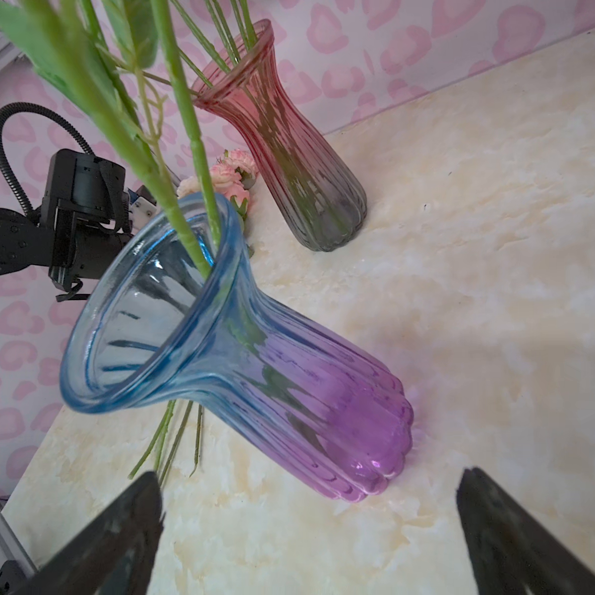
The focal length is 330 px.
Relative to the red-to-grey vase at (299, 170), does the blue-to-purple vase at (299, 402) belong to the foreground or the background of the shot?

the foreground

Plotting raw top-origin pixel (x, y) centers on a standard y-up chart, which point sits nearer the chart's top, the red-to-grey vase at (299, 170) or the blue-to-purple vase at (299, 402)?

the blue-to-purple vase

